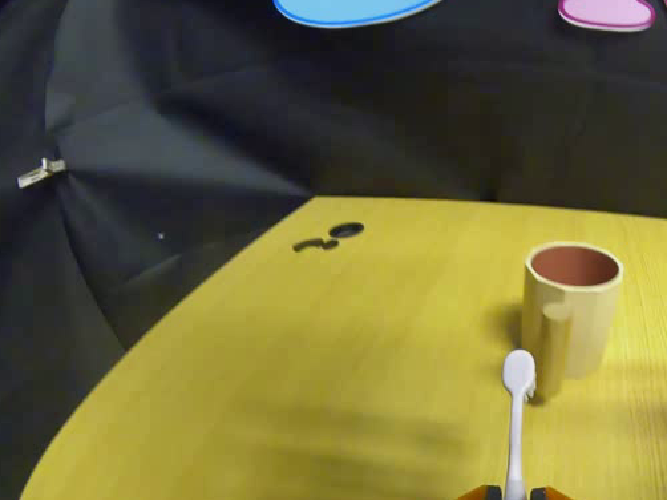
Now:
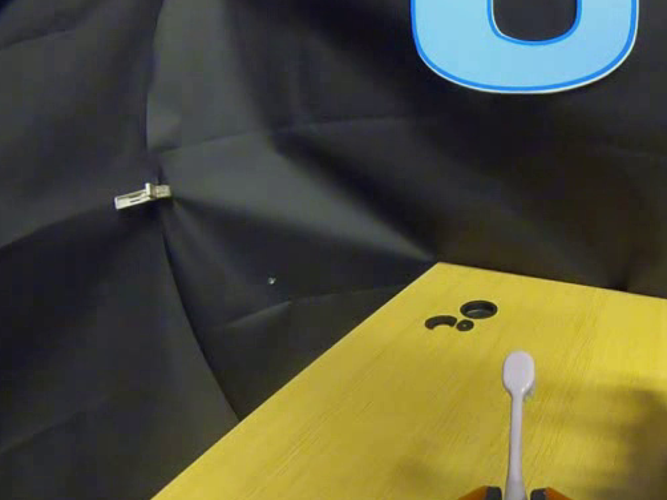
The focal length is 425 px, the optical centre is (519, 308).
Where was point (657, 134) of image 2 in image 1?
[496, 46]
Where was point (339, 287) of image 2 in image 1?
[225, 234]
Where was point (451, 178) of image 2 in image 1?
[312, 113]
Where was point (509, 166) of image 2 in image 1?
[362, 94]
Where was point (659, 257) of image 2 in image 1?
[520, 165]
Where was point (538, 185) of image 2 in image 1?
[391, 108]
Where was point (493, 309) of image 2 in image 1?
[361, 228]
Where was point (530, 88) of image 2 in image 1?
[373, 19]
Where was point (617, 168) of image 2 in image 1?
[461, 82]
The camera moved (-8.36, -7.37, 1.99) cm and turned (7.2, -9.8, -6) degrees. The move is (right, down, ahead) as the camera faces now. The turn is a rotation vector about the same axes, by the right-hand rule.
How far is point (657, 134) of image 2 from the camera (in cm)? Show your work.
Same point in image 1: (496, 46)
Lens distortion: too large to triangulate
Depth by eye ≈ 47.7 cm
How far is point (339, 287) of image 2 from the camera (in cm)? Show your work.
Same point in image 1: (225, 234)
Lens distortion: too large to triangulate
Depth by eye ≈ 70.9 cm
